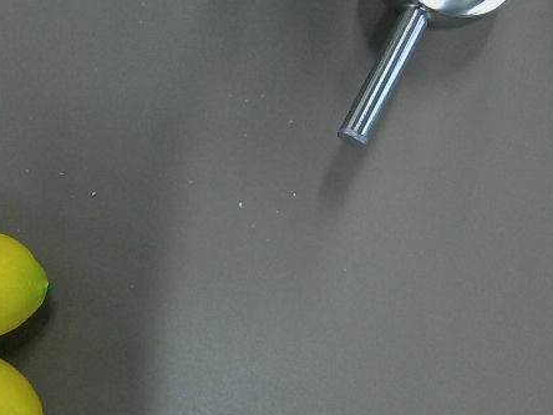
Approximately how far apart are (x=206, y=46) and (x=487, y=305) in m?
0.262

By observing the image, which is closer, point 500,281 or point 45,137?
point 45,137

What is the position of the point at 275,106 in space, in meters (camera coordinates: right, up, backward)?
(0.000, 0.069, -0.390)

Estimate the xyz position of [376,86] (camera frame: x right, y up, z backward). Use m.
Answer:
(0.060, 0.072, -0.340)

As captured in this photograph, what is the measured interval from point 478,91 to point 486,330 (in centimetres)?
16.6

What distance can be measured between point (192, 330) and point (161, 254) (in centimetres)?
5.5

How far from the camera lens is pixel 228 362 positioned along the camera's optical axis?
390 mm

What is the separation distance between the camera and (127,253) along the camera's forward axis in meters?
0.383

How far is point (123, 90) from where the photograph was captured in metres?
0.382

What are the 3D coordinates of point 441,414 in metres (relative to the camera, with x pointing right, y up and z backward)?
(0.112, -0.141, -0.402)

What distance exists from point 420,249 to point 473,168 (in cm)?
6.8

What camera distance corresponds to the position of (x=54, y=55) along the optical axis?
378 mm

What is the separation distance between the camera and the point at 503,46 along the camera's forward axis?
40.1 centimetres

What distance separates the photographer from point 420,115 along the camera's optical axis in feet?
1.304

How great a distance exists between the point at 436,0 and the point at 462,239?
0.530 ft

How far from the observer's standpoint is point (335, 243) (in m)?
0.394

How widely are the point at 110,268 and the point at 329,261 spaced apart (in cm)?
14.7

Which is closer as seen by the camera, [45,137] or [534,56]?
[45,137]

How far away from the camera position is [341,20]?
1.287 ft

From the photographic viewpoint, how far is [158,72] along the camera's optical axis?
1.257 ft
